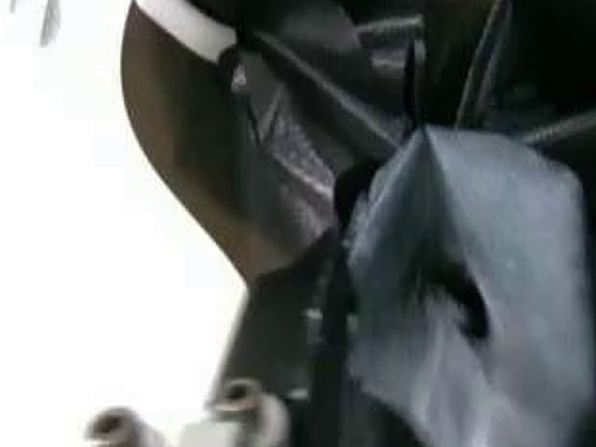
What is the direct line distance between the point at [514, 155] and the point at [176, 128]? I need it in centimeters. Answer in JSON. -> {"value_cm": 7.1}
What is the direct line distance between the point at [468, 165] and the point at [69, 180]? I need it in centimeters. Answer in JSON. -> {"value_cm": 15.1}
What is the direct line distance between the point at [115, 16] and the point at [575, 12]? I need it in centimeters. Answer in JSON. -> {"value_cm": 13.3}
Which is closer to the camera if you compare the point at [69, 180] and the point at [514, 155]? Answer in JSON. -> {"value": "point at [514, 155]"}
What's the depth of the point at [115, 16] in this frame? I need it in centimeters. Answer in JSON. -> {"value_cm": 19.0}
